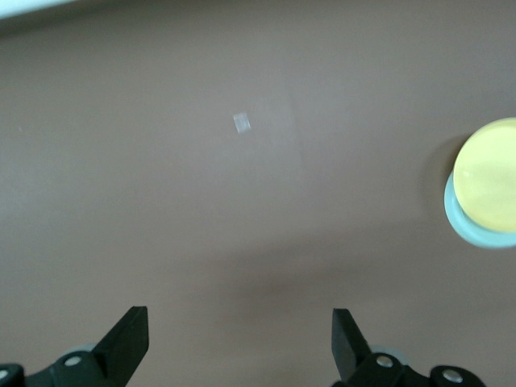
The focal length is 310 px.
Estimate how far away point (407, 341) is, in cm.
58.2
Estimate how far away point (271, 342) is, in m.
0.60
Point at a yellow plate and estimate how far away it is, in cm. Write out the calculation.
Location: (484, 171)
Opposite edges: (484, 126), (484, 226)
Size in pixels = 226 - 126 = 100 px
Actual size ≈ 16.9 cm
Distance = focal length × actual size / size in pixels = 310 × 16.9 / 100 = 52.4 cm
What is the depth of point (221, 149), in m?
0.57
